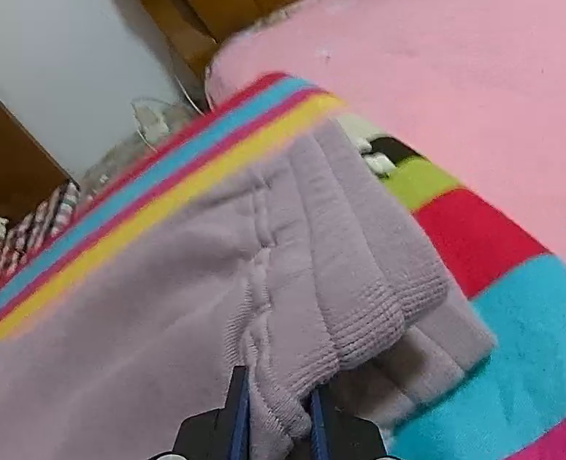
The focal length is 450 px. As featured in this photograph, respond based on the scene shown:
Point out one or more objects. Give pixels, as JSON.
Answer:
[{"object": "pants", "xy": [74, 372]}]

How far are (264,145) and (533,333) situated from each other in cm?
27.8

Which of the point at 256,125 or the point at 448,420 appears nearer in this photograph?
the point at 448,420

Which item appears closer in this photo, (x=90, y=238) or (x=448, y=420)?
(x=448, y=420)

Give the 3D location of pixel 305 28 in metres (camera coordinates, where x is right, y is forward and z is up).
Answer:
(0.052, 0.980, 0.474)

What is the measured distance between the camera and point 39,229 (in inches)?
52.94

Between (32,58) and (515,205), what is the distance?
160.6 cm

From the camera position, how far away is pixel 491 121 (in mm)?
387

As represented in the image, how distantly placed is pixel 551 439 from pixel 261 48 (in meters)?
1.051

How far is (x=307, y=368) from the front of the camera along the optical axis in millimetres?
110

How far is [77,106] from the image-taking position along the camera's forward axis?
147.9cm

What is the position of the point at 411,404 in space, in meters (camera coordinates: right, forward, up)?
(0.044, 0.140, -0.059)

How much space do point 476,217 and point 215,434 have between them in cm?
16.2

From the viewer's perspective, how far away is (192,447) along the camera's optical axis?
0.083 m

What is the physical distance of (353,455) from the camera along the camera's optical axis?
0.268 ft

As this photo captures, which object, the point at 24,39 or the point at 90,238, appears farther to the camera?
the point at 24,39

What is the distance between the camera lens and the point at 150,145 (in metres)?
1.312

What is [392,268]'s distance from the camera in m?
0.123
